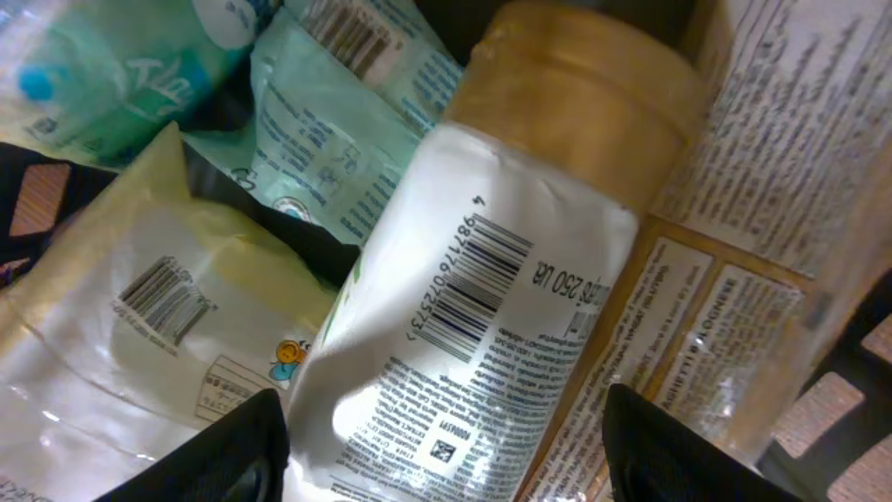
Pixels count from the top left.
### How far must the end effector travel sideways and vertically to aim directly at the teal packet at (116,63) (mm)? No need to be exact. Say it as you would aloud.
Seventy-five millimetres left, then sixty-six millimetres up

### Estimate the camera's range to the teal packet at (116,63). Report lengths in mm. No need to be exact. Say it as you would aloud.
One hundred two millimetres

